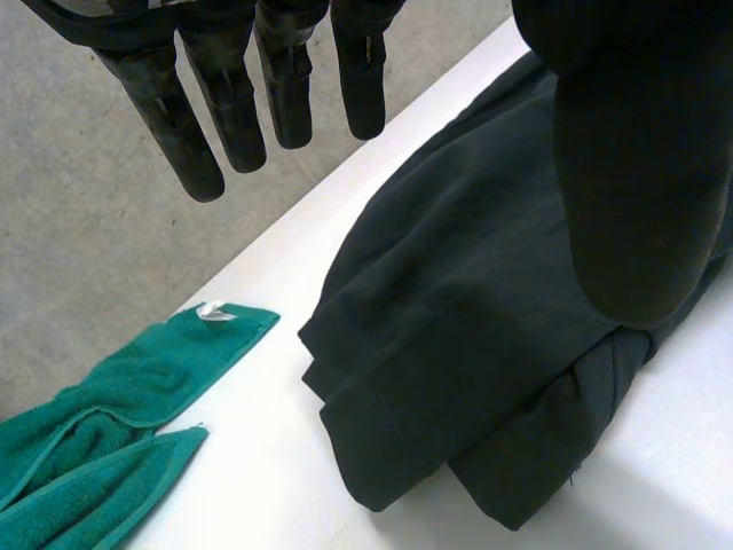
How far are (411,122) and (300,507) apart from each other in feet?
1.905

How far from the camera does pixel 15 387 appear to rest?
2.021 feet

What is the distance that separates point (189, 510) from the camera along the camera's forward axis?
0.301 metres

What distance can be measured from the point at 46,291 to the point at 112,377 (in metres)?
0.284

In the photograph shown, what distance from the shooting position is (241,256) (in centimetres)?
69.3

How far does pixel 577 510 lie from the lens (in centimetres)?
17.4

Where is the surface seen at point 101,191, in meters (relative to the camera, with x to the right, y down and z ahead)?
(-0.362, -0.118, 0.607)

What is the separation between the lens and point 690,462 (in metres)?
0.167

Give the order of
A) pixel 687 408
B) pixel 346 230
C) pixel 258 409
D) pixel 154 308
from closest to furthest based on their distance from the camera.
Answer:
pixel 687 408
pixel 258 409
pixel 346 230
pixel 154 308

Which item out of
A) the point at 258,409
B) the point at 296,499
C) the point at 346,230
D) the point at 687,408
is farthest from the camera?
the point at 346,230

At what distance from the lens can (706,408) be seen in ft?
0.580

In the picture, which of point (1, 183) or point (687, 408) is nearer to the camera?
point (687, 408)

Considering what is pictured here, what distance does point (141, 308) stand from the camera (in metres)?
0.664

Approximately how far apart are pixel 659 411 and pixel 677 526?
0.146ft

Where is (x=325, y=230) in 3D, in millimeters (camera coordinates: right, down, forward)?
(-51, -58, 547)

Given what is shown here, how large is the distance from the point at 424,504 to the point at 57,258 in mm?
608

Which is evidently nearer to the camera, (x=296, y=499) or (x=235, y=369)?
(x=296, y=499)

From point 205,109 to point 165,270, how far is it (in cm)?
24.2

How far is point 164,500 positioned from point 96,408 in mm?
117

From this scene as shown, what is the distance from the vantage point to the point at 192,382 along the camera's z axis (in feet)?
1.398

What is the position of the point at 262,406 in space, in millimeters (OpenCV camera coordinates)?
(-80, 97, 342)

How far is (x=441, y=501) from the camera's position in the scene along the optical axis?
0.206 meters

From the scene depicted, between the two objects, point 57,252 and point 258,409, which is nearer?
point 258,409
